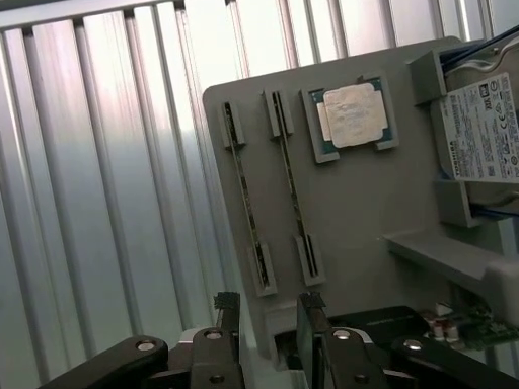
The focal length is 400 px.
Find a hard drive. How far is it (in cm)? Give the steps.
Location: (504, 133)
Edge pixels: (502, 35), (502, 213)
Apparent size = 213 - 35 = 178 px
Actual size ≈ 10.6 cm
Depth = focal length · actual size / apparent size = 400 · 10.6 / 178 = 23.8 cm
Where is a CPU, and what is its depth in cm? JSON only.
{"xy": [353, 117], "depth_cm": 29.3}
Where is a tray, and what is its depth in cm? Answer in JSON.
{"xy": [372, 217], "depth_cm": 30.8}
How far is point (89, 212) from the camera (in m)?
0.309
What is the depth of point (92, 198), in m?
0.309
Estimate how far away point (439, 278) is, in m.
0.311
